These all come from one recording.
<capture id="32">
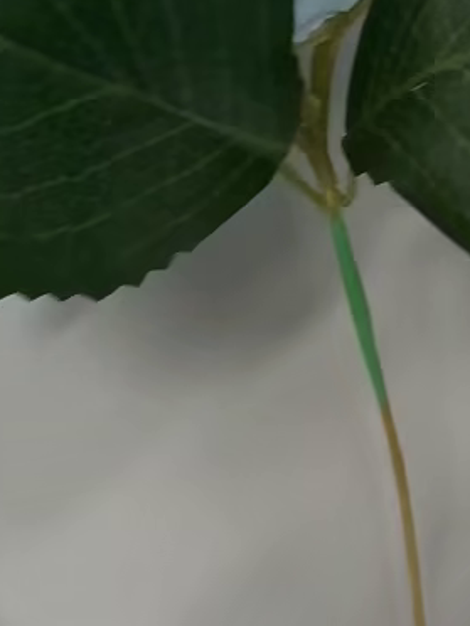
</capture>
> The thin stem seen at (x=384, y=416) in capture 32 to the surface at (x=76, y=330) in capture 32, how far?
About 9.2 cm.
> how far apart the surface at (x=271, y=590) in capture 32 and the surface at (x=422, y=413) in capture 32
About 6.6 cm.
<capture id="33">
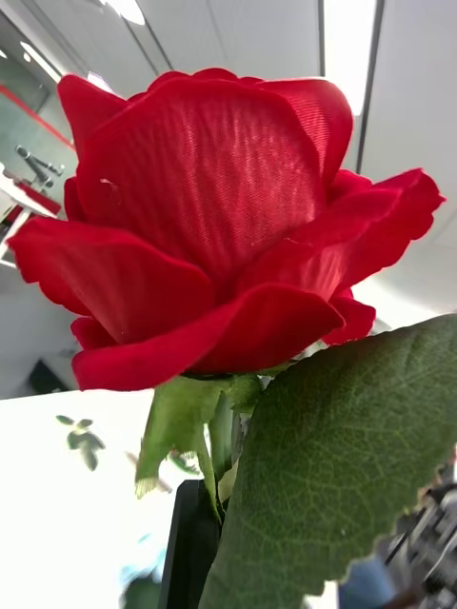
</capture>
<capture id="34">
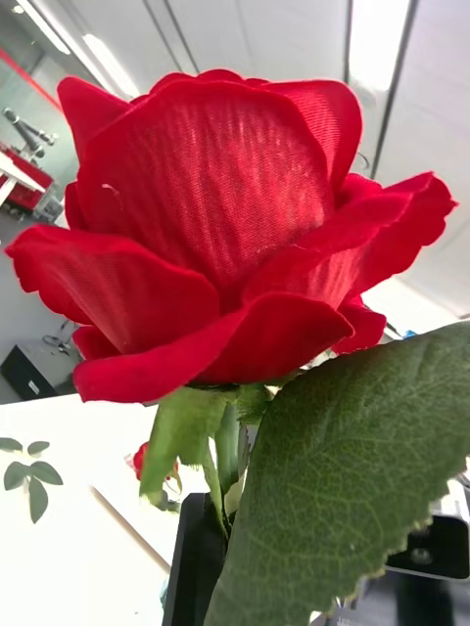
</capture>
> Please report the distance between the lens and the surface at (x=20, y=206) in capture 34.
About 556.5 cm.
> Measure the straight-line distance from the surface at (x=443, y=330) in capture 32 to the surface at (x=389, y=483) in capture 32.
About 4.8 cm.
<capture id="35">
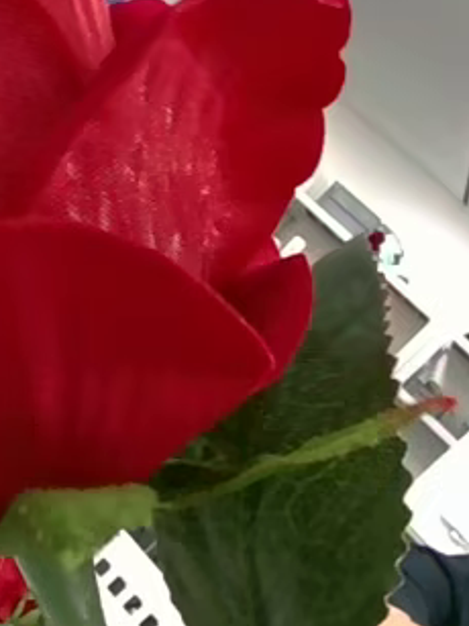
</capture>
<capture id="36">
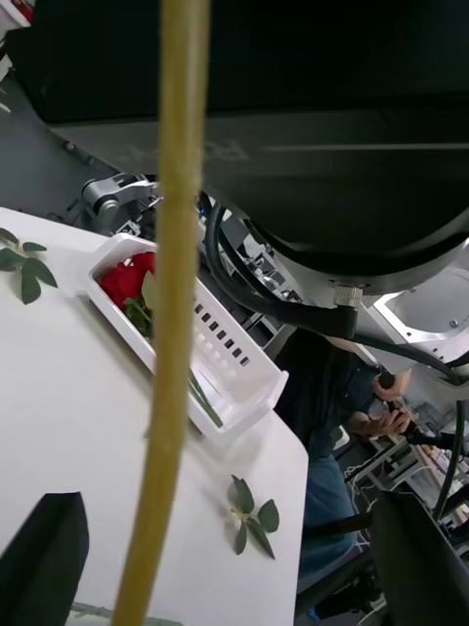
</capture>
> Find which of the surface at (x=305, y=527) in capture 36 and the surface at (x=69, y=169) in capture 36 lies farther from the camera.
The surface at (x=69, y=169) in capture 36.
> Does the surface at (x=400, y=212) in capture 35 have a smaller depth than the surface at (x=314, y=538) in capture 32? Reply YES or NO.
NO.
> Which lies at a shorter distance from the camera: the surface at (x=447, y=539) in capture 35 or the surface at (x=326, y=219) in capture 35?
The surface at (x=447, y=539) in capture 35.
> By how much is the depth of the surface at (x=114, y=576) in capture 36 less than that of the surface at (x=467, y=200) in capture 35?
531.0 cm.
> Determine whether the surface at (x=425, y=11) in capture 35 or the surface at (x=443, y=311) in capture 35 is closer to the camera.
The surface at (x=425, y=11) in capture 35.
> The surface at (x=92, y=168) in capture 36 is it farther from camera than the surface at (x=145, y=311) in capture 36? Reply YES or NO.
YES.
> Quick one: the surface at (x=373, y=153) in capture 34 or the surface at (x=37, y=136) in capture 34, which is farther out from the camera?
The surface at (x=37, y=136) in capture 34.
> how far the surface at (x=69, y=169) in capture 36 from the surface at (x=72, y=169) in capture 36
About 10.6 cm.
